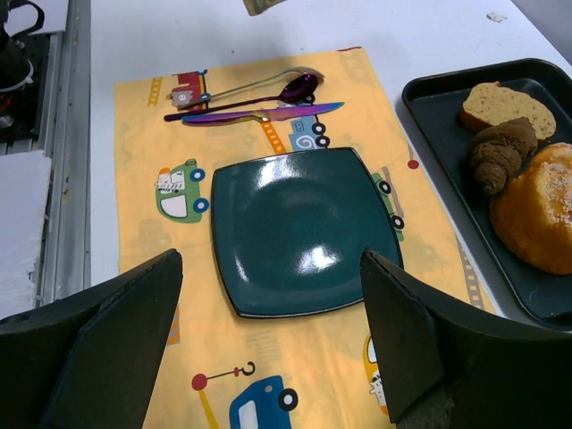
Q1. Compute the depth of the spot at pixel 536,87 in camera coordinates.
A1. 19.6 inches

Q2. Tell me if the spot at pixel 369,117 is farther away than the spot at pixel 212,390.
A2. yes

Q3. The spot at pixel 546,196: less than 18 inches from camera?
A3. yes

Q4. At what distance from the camera does the spot at pixel 56,330 appear?
A4. 2.5 inches

Q5. What distance separates the spot at pixel 393,242 from the camera?
A5. 14.1 inches

Q6. what is distance of the spot at pixel 229,83 to the camera
A6. 19.4 inches

